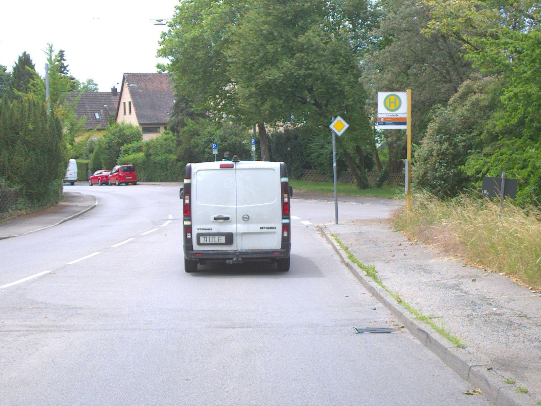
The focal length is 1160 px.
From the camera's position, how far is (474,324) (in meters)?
11.5

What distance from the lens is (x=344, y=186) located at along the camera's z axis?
2415 inches

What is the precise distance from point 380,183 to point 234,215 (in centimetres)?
4359

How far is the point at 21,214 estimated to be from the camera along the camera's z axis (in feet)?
141

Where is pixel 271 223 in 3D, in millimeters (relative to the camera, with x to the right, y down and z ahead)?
(18, 330, 18968)

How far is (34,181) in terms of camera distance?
1779 inches

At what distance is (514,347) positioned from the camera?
9821 mm

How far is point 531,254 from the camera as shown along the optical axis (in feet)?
52.8

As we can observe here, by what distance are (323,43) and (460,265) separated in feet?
124

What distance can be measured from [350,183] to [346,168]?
5858 mm

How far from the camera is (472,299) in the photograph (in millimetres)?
13787

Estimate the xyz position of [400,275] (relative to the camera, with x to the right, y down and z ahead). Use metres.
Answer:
(1.96, 1.08, 17.49)

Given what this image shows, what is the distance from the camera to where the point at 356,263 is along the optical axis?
21.0 m

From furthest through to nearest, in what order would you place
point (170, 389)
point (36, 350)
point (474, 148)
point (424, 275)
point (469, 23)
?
point (474, 148) → point (469, 23) → point (424, 275) → point (36, 350) → point (170, 389)

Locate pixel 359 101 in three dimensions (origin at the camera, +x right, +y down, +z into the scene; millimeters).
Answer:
(4305, -4844, 55925)

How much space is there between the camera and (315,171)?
74.1 meters

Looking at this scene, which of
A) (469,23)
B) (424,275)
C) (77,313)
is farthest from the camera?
(469,23)

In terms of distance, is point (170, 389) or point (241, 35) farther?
point (241, 35)

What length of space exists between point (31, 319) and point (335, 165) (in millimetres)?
59201

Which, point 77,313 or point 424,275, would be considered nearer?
point 77,313

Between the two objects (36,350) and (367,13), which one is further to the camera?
(367,13)

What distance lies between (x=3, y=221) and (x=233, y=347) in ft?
101

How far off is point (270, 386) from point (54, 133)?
128 ft
